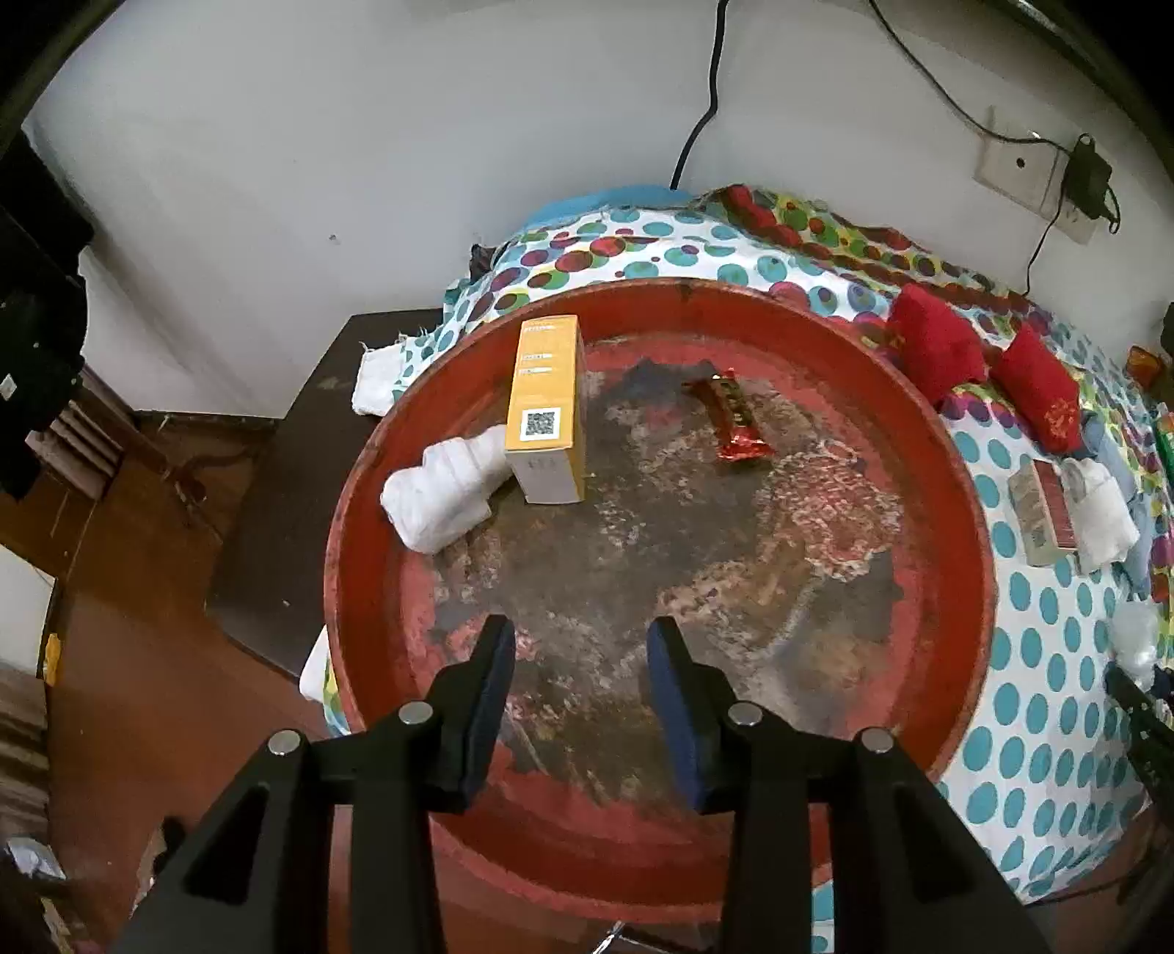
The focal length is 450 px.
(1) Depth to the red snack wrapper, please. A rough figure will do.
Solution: About 21 centimetres
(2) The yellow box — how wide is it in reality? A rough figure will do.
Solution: About 3 centimetres
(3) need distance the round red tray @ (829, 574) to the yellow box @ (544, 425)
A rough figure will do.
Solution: About 15 centimetres
